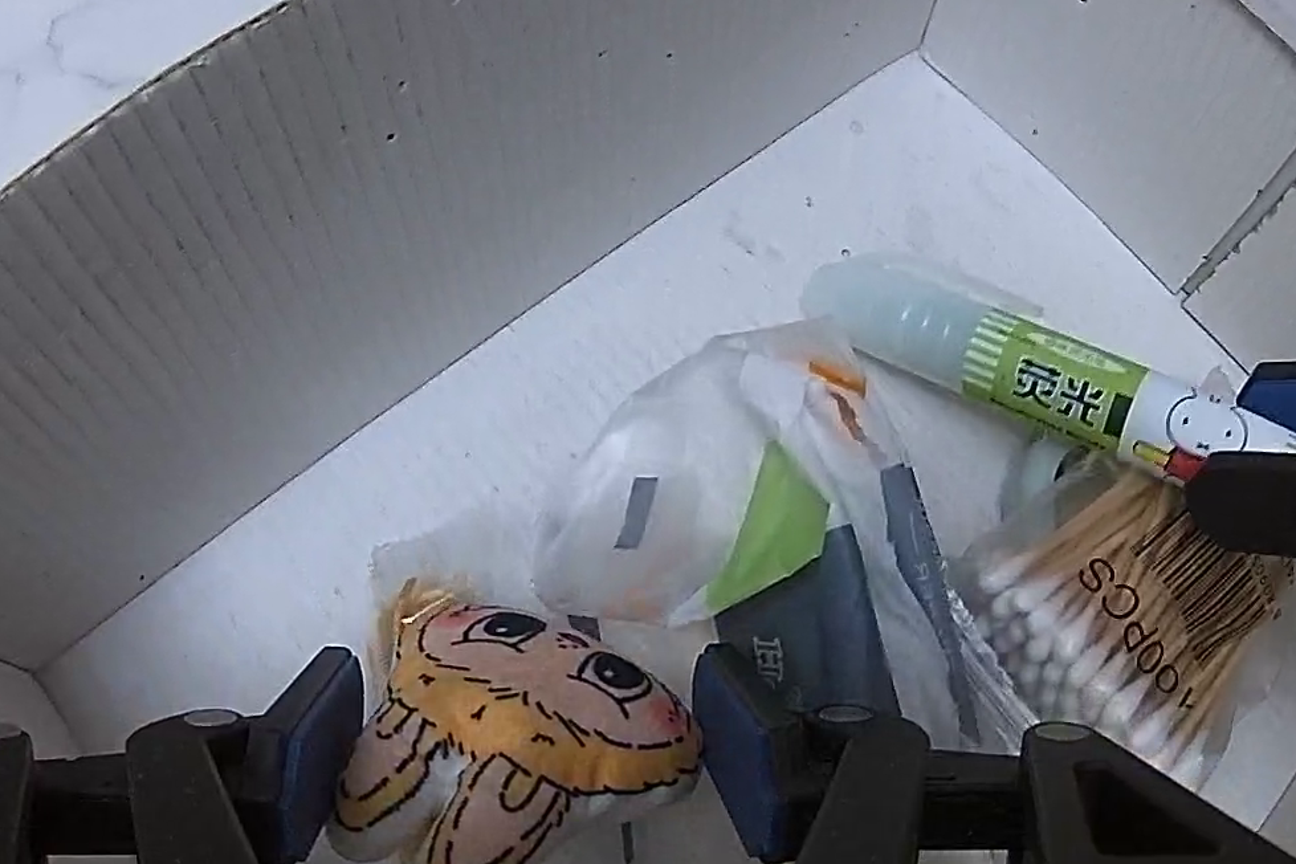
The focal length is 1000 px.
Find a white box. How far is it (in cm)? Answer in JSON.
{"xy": [329, 240], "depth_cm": 15.6}
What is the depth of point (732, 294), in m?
0.214
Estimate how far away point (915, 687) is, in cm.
13.5
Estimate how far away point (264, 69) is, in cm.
12.4
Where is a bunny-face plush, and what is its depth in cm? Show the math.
Location: (528, 750)
Edge pixels: (364, 727), (653, 806)
Size in pixels = √((653 − 364)² + (806 − 727)²) = 300 px
Actual size ≈ 4.0 cm
Depth = focal length × actual size ÷ size in pixels = 1000 × 4.0 ÷ 300 = 13.3 cm
